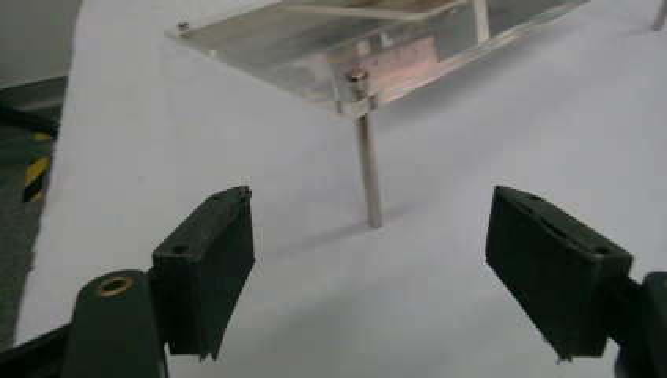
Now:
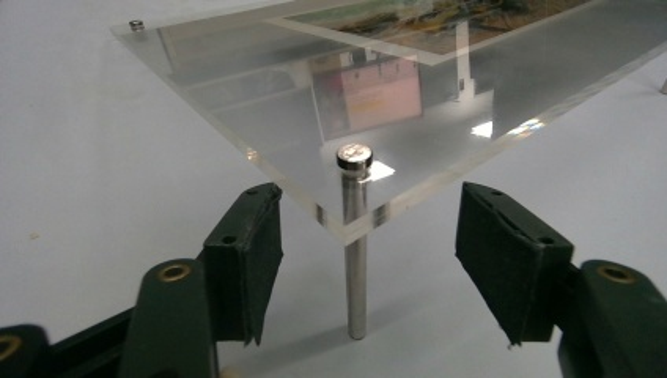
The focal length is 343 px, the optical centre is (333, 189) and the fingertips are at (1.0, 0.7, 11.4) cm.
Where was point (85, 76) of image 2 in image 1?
[151, 70]
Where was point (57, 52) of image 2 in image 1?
[126, 55]
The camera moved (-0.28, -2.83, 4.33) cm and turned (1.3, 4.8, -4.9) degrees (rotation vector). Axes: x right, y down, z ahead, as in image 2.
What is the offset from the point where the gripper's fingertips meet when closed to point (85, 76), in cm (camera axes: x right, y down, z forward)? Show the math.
Match in image 1: (151, 70)
Lens distortion: small
Without the rotation = (151, 70) rotated by (-1.3, -4.8, 4.9) degrees = (125, 56)
Parallax in x = 125 − 85 = 40 px
Pixels from centre = 125 − 333 = -208 px
Depth = (focal length × move right − pixels from centre × move ahead) / parallax = (343 × (-0.28) − (-208) × 4.33) / 40 = (-96.04 − (-900.64)) / 40 = 804.6 / 40 = 20.1 cm
Right of the camera ≈ -14.7 cm
Down from the camera ≈ -6.7 cm
Offset = (right, down, depth) − fingertips = (-14.7, -6.7, 20.1) − (1.0, 0.7, 11.4) = (-15.7, -7.4, 8.7) cm
Between the fingers? no
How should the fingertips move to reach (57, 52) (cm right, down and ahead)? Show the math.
Match in image 1: (126, 55)
Lens distortion: small
Without the rotation = (126, 55) rotated by (-1.3, -4.8, 4.9) degrees = (100, 38)
Parallax in x = 100 − 57 = 43 px
Pixels from centre = 100 − 333 = -233 px
Depth = (focal length × move right − pixels from centre × move ahead) / parallax = (343 × (-0.28) − (-233) × 4.33) / 43 = (-96.04 − (-1008.89)) / 43 = 912.85 / 43 = 21.2 cm
Right of the camera ≈ -17.3 cm
Down from the camera ≈ -8.6 cm
Offset = (right, down, depth) − fingertips = (-17.3, -8.6, 21.2) − (1.0, 0.7, 11.4) = (-18.3, -9.3, 9.8) cm
Between the fingers? no
